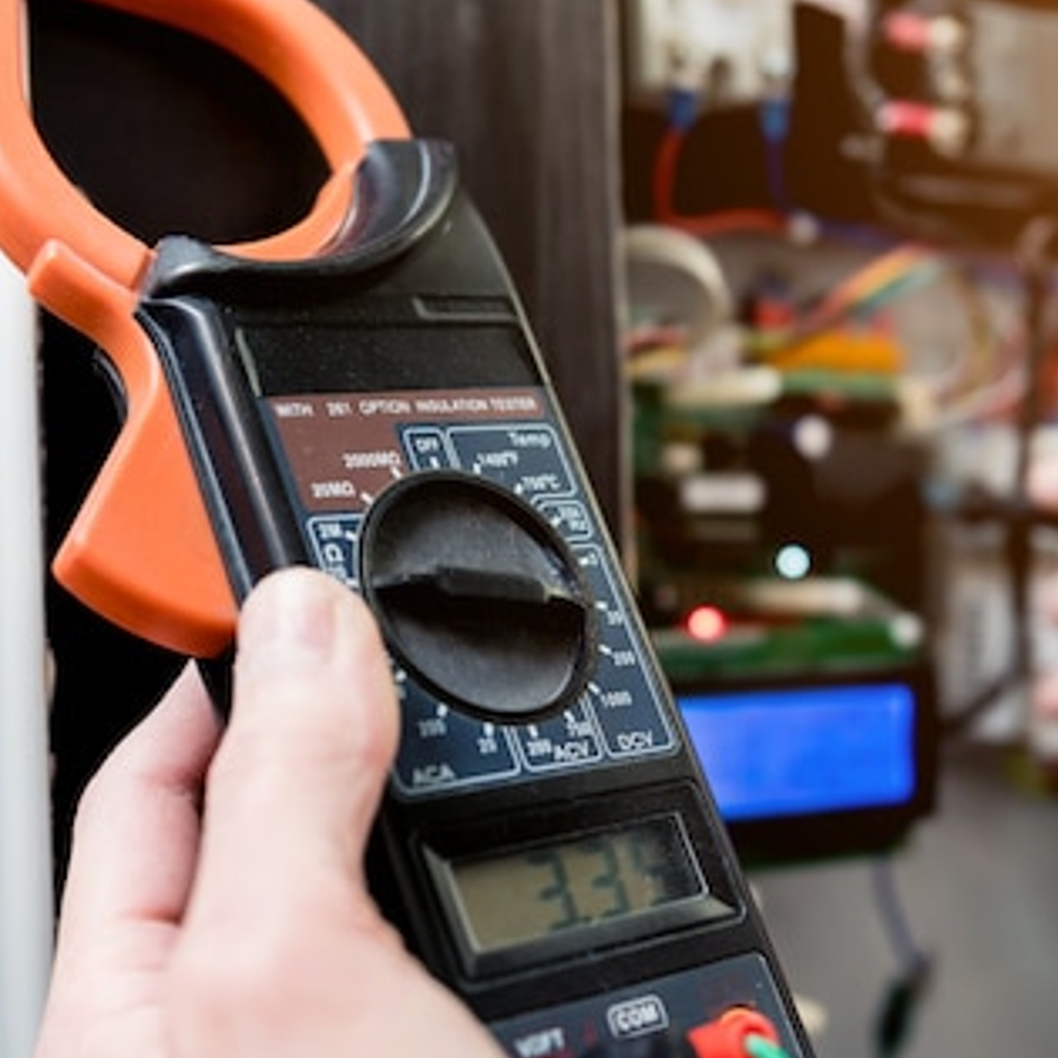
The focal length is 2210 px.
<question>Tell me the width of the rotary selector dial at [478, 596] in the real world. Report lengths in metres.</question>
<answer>Around 0.045 m.</answer>
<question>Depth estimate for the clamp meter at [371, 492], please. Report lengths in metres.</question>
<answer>Around 0.350 m.</answer>
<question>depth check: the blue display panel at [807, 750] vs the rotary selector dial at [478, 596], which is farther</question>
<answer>The blue display panel.</answer>
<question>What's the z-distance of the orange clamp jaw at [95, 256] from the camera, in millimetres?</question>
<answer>Around 344 mm.</answer>
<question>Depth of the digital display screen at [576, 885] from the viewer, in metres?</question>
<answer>Around 0.345 m.</answer>
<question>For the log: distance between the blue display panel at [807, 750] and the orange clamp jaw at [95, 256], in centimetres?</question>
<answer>Around 24.3 cm.</answer>
